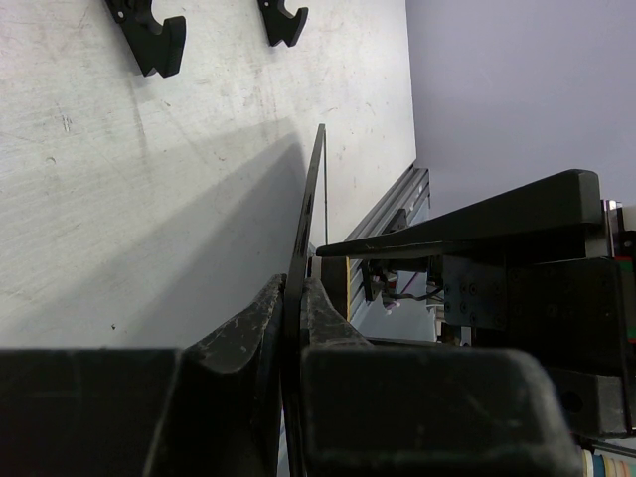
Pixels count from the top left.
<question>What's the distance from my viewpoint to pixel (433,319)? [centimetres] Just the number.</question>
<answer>99.2</answer>
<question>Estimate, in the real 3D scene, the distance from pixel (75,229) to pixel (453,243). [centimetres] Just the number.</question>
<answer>18.4</answer>
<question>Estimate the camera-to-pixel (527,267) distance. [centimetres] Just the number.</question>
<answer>16.8</answer>
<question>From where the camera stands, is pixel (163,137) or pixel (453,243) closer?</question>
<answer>pixel (453,243)</answer>
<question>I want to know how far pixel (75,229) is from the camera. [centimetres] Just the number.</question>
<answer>19.6</answer>
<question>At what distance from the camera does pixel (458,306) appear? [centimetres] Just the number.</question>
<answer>21.0</answer>
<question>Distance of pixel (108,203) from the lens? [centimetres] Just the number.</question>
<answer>21.2</answer>
